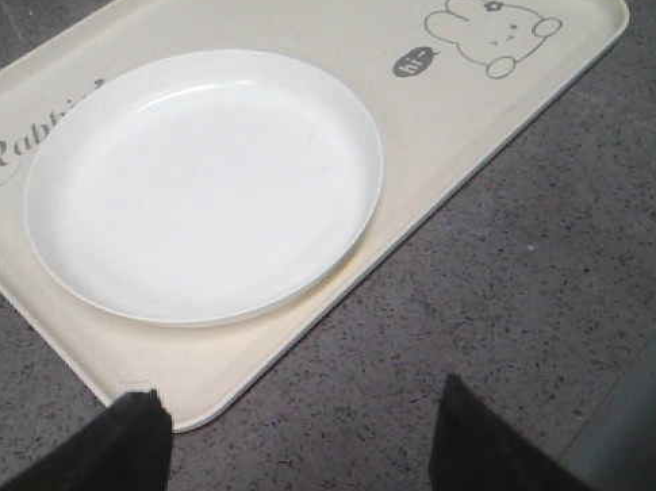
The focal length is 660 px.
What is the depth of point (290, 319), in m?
0.310
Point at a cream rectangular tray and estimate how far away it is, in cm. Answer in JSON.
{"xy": [449, 94], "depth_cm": 38.3}
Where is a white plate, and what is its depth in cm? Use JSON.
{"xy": [211, 181], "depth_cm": 35.9}
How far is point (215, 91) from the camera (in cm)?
39.2
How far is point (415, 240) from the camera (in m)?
0.332
